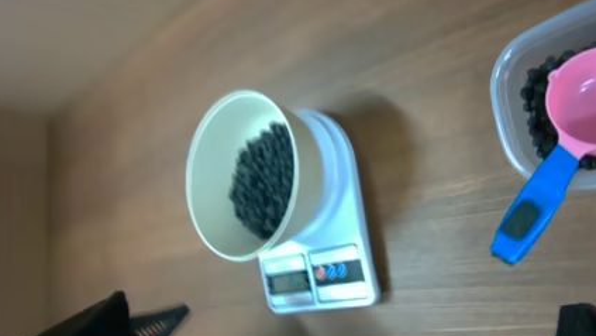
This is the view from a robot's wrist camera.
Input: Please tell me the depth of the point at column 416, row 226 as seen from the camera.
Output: The depth is 0.438 meters.
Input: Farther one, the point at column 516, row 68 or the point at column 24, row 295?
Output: The point at column 24, row 295 is more distant.
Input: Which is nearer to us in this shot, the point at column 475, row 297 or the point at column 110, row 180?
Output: The point at column 475, row 297 is nearer the lens.
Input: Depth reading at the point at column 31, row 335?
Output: I'd estimate 1.006 meters.
